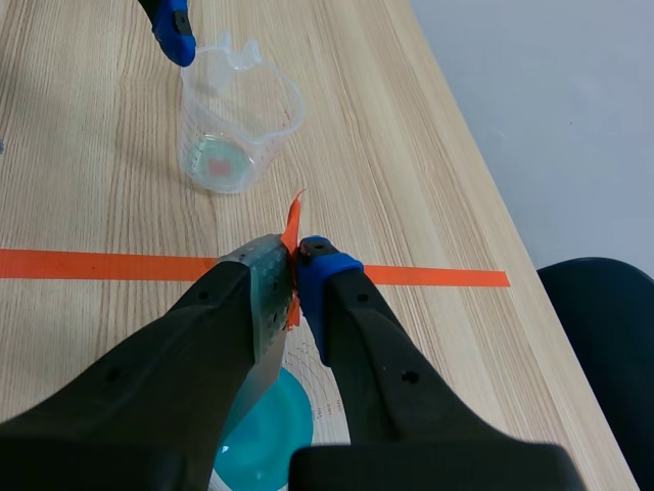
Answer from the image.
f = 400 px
point (469, 340) observed depth ... 39.2 cm.
depth at point (324, 86) ... 49.4 cm.
camera depth of point (111, 297) ... 26.4 cm.
estimated depth of point (73, 266) ... 26.2 cm.
point (615, 203) camera range ... 90.8 cm.
point (469, 340) distance from point (615, 203) ... 75.4 cm.
distance from camera to point (134, 192) ... 30.9 cm.
viewer distance to point (228, 60) ... 31.6 cm.
